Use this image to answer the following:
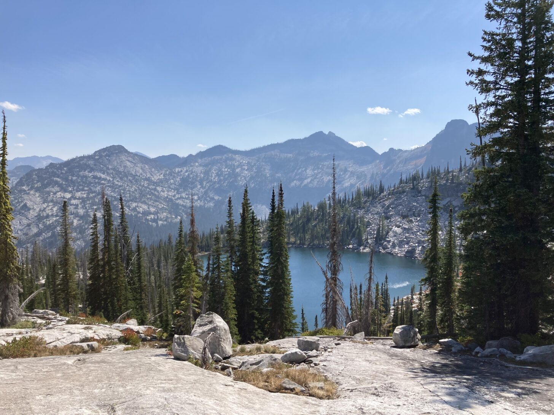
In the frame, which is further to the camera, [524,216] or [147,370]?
[524,216]

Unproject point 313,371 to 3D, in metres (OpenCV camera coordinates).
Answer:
(1.52, 6.86, 13.23)

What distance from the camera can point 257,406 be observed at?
891cm

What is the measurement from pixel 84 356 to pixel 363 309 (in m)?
32.1

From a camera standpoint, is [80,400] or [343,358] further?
[343,358]

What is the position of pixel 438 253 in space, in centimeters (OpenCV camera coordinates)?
(1948, 558, 3809)

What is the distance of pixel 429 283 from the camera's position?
38.5 m

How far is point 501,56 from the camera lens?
730 inches

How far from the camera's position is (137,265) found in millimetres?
63156

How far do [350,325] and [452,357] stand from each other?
16.6m

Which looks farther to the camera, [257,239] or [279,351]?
[257,239]

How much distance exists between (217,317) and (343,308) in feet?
71.4

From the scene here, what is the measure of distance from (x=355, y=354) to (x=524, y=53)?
63.0ft

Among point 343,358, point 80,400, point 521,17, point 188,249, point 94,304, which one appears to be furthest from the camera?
point 94,304

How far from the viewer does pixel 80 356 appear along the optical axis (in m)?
13.9

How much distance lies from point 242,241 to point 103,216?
24.8 meters

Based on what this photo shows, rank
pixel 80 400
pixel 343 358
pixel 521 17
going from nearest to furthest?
pixel 80 400 < pixel 343 358 < pixel 521 17

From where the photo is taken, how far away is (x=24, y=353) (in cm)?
1409

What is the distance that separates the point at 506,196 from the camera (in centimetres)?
1741

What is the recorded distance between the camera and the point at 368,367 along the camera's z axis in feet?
45.4

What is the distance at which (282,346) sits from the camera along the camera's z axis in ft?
62.4

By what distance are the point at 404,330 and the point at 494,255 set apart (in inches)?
268

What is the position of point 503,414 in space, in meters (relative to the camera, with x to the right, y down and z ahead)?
(6.13, 5.61, 8.55)
